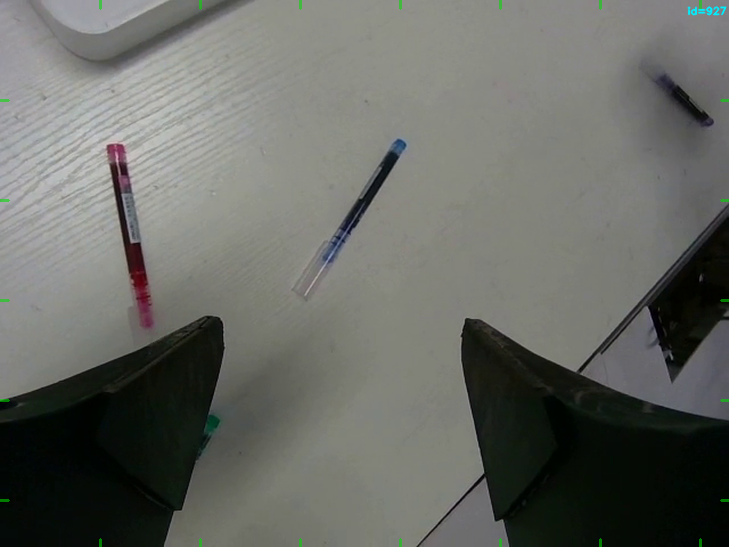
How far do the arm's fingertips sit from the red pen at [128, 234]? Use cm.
About 18.2 centimeters
